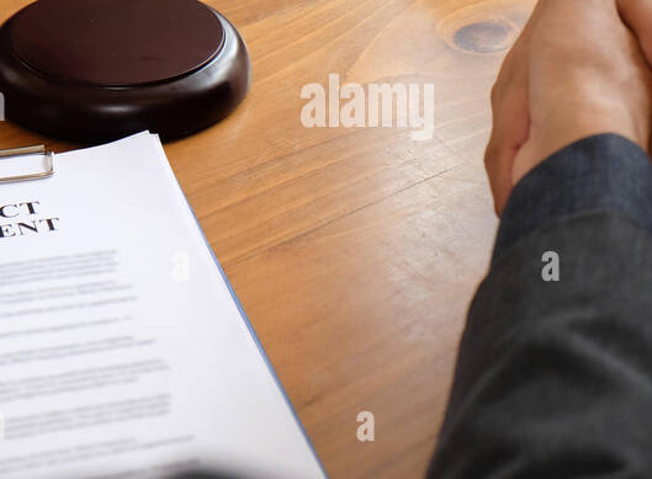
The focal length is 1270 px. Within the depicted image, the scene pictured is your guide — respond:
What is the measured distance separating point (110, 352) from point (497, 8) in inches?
20.5

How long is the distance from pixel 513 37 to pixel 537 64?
226 millimetres

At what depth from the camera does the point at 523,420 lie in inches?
20.5

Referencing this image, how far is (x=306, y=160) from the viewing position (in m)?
0.88

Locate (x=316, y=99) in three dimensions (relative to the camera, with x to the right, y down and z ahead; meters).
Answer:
(-0.01, -0.11, 0.95)

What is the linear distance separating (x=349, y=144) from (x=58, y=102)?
0.20 m

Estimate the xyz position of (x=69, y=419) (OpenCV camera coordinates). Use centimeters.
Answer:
(-13, 9, 66)

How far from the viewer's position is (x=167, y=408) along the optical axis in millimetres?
667

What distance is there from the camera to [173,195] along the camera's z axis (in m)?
0.83

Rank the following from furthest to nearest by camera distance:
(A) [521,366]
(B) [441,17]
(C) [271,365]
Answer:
(B) [441,17] → (C) [271,365] → (A) [521,366]

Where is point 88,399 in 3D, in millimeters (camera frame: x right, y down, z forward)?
(-123, 83, 669)

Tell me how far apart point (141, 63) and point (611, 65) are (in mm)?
333

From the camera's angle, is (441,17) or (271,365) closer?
(271,365)

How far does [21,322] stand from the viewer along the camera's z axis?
0.72 metres

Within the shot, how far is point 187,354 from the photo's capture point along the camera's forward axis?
70cm

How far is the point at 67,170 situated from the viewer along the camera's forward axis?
0.85 meters

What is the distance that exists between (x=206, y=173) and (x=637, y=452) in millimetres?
438

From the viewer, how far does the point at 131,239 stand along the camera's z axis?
0.79m

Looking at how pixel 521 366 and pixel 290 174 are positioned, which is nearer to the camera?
pixel 521 366

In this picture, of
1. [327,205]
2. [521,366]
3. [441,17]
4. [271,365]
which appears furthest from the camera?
[441,17]

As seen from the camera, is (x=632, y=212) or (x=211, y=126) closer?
(x=632, y=212)

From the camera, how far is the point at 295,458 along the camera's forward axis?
0.64 m

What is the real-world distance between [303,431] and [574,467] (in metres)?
0.20
